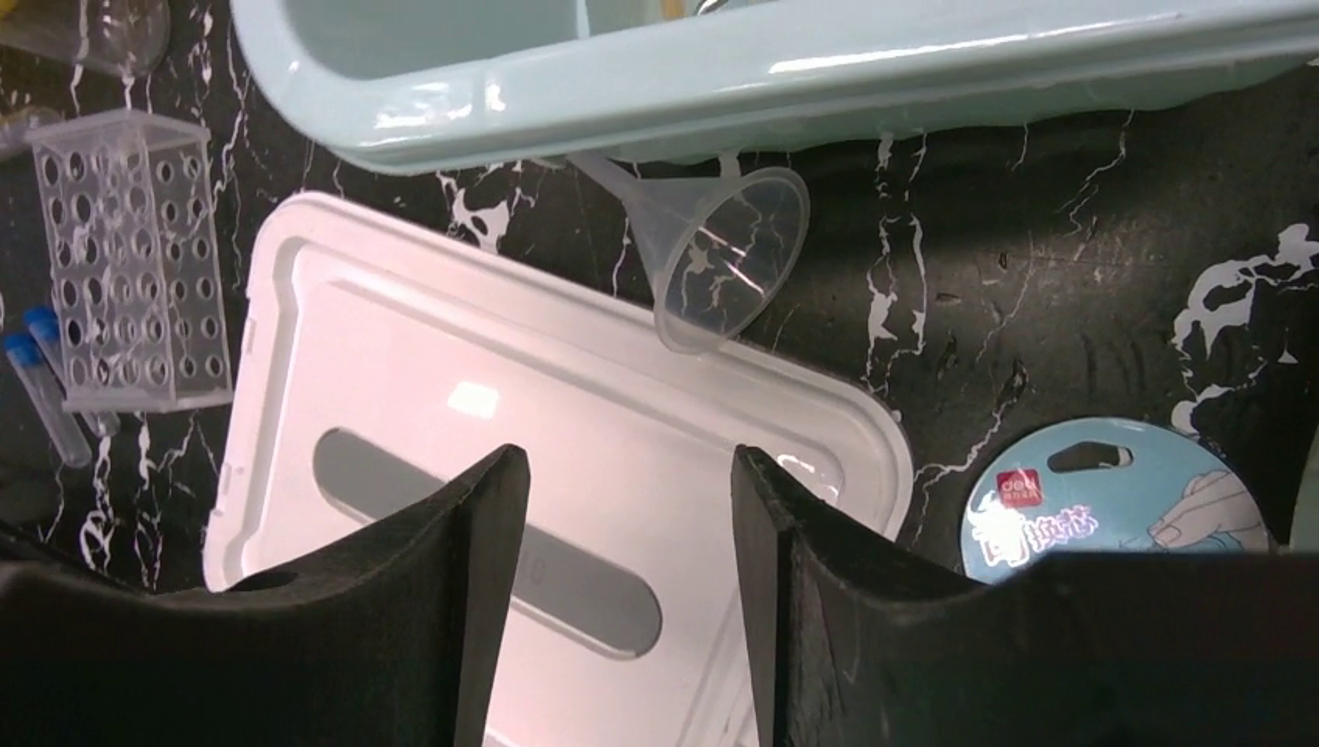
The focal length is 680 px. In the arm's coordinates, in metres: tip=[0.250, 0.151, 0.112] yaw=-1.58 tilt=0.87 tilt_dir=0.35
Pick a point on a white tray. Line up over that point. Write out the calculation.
White tray: at (423, 349)
Where the gripper would land: (730, 415)
Offset right in the image ≈ -0.125 m
Offset up in the image ≈ 0.022 m
Image right, in the arm's axes = (cos(yaw), sin(yaw)) = (cos(-1.58), sin(-1.58)) = (-0.009, -1.000)
Image up, in the arm's axes = (-sin(yaw), cos(yaw)) = (1.000, -0.009)
Move = offset right × image right + offset up × image up = -0.125 × (-0.009, -1.000) + 0.022 × (1.000, -0.009) = (0.023, 0.125) m
New position = tip + move = (0.250, 0.151) + (0.023, 0.125) = (0.273, 0.276) m
Length of the move = √(0.023² + 0.125²) = 0.127 m
Lined up already (within 0.02 m)? 0.127 ≥ 0.02, so no
